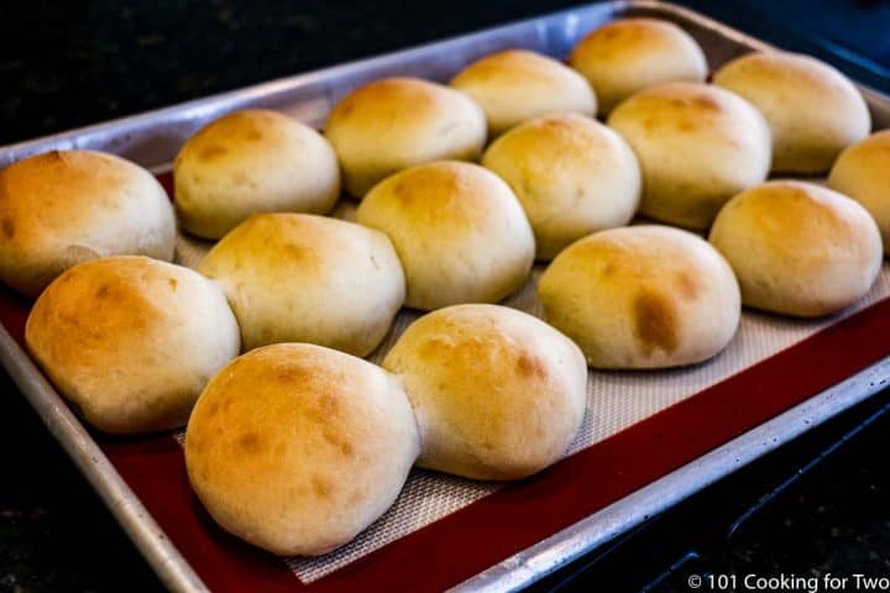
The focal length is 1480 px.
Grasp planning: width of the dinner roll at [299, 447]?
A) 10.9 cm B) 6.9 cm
B
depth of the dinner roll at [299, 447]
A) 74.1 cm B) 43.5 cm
B
